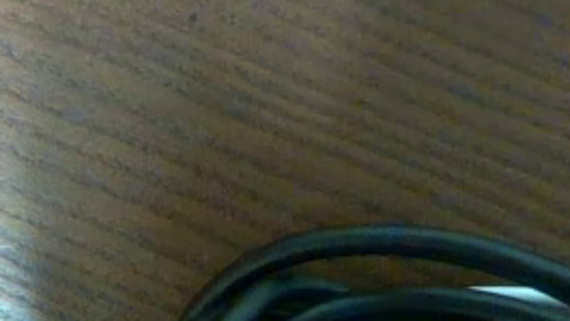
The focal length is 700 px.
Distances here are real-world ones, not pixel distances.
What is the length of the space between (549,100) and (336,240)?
0.138 feet

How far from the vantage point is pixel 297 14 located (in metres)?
0.116

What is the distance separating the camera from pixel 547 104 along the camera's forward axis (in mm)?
122

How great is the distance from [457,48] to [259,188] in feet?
0.128

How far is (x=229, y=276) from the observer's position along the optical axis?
0.362ft

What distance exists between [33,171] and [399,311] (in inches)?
2.46

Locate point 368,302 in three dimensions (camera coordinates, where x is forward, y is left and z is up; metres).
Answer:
(0.112, -0.013, -0.022)

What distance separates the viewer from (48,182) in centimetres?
11.0

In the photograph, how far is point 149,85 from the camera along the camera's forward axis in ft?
0.369

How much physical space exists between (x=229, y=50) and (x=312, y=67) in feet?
0.045

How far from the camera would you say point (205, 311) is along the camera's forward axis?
0.357ft

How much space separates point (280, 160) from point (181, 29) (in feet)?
0.088

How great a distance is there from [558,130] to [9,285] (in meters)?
0.093

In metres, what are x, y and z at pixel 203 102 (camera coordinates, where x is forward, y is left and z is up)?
(0.114, 0.014, 0.009)

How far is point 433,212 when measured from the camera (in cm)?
12.0

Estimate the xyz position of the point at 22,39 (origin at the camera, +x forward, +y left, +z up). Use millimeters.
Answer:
(109, 43, 20)

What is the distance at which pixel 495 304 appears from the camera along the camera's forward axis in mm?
114

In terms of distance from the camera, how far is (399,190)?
0.119 m
